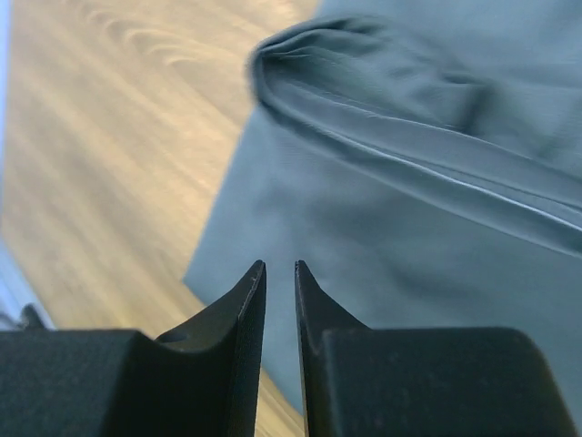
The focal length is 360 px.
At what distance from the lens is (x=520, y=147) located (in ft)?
0.475

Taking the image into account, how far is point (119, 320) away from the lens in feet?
1.198

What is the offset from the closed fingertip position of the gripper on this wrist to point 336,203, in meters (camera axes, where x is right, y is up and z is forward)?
(0.029, 0.029, 0.041)

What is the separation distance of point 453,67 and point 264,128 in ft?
0.342

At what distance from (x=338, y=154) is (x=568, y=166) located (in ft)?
0.319

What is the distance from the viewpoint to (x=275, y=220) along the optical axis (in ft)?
0.700

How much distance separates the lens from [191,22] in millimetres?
246

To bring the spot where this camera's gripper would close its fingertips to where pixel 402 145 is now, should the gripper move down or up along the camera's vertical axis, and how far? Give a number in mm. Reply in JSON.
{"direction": "up", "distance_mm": 55}

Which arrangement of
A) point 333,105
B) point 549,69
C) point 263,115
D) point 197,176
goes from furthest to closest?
1. point 197,176
2. point 263,115
3. point 333,105
4. point 549,69

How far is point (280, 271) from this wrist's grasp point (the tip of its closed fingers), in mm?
67

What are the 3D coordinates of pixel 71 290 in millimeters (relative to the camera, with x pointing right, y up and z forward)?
(-267, -85, 425)

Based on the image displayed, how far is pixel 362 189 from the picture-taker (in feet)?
0.595

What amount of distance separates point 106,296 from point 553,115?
15.73 inches

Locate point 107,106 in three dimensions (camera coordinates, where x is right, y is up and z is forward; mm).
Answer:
(-170, 104, 323)

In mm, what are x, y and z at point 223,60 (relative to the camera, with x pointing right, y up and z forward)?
(-46, 105, 234)

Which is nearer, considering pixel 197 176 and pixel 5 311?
pixel 197 176

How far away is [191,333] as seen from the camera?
7.5 centimetres

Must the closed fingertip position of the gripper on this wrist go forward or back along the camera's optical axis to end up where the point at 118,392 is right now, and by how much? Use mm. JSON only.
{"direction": "back", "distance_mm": 115}

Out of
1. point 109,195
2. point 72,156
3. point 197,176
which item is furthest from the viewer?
point 72,156

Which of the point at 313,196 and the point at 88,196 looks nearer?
the point at 313,196

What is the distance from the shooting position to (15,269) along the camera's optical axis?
0.530 m

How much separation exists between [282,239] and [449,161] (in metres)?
0.101

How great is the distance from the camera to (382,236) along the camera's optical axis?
0.180 m

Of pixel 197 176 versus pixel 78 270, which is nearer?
pixel 197 176

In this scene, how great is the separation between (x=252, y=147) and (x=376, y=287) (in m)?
0.109

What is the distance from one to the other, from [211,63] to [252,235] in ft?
0.394

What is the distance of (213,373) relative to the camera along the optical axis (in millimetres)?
55
